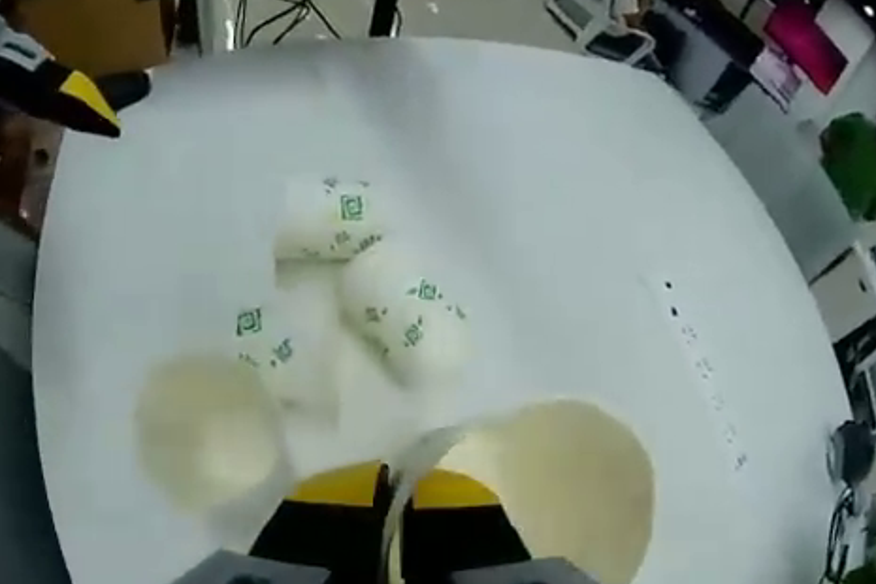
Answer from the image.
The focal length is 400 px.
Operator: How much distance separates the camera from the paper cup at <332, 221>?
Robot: 10.5 in
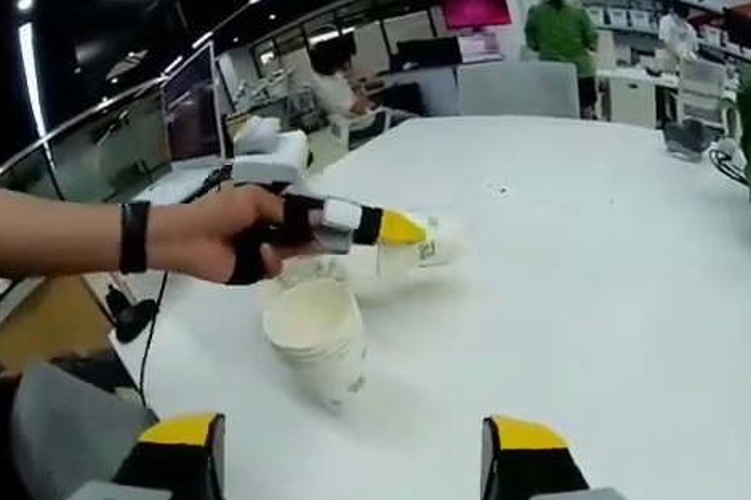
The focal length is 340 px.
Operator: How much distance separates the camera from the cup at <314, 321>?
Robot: 10.6 in
